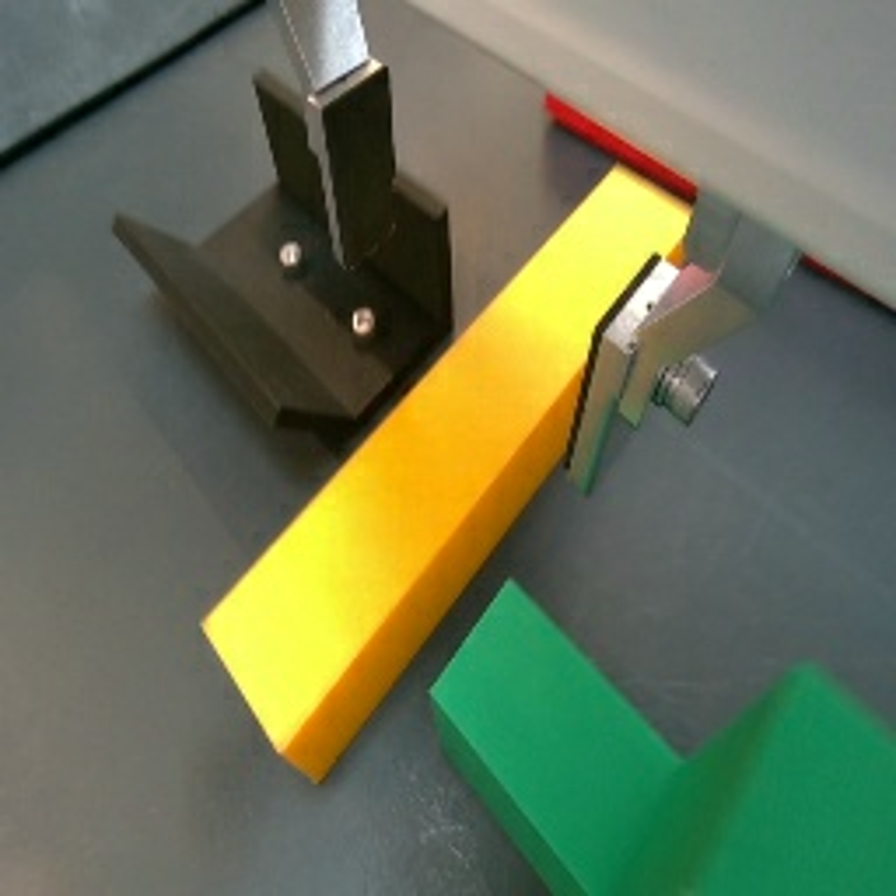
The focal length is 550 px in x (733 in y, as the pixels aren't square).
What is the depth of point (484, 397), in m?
0.178
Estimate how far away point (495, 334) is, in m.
0.189
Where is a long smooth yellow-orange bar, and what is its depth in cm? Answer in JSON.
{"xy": [323, 624], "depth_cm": 14.9}
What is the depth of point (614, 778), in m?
0.120
